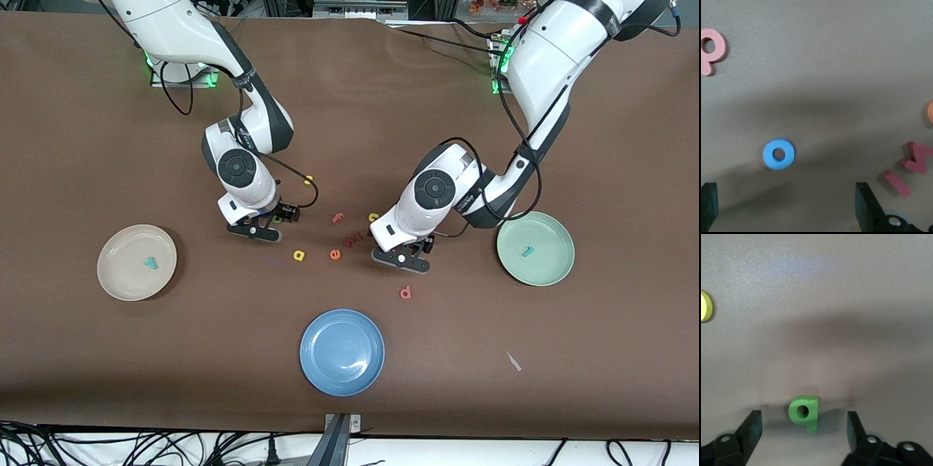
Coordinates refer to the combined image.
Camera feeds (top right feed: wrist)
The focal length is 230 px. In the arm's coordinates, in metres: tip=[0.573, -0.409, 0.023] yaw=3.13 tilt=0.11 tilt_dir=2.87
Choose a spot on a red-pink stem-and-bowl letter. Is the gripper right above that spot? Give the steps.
Red-pink stem-and-bowl letter: at (707, 51)
Spot straight below the gripper: (785, 170)
Gap right in the picture ~ -0.056 m
Gap up in the picture ~ 0.097 m
Picture right, in the arm's axes = (cos(yaw), sin(yaw)) = (cos(3.13), sin(3.13)) = (-1.000, 0.012)
Picture up, in the arm's axes = (-sin(yaw), cos(yaw)) = (-0.012, -1.000)
Move = gap right * picture right + gap up * picture up = -0.056 * (-1.000, 0.012) + 0.097 * (-0.012, -1.000) = (0.055, -0.098) m
New position = tip + move = (0.573, -0.409) + (0.055, -0.098) = (0.628, -0.507) m
Length of the move = sqrt(0.055**2 + (-0.098)**2) = 0.112 m
Lined up (within 0.02 m)? 0.112 >= 0.02, so no
